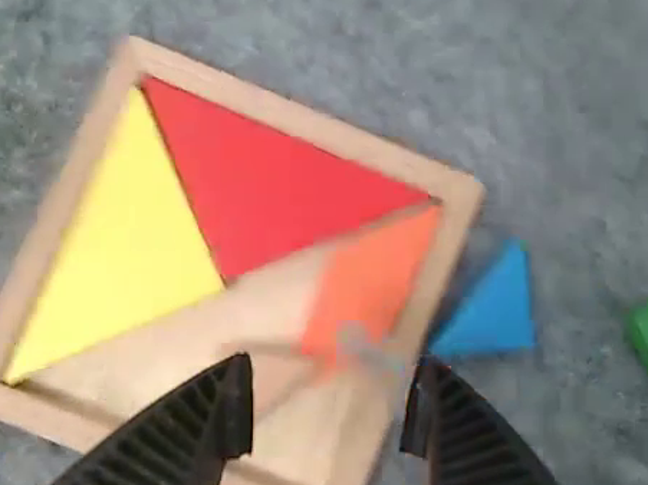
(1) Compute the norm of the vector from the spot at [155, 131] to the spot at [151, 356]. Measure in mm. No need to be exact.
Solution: 69
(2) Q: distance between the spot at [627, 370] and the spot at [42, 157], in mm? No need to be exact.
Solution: 200
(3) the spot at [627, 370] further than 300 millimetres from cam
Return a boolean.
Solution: False
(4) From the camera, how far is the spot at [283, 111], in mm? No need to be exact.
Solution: 201
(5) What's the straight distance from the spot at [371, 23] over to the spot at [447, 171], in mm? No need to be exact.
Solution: 57
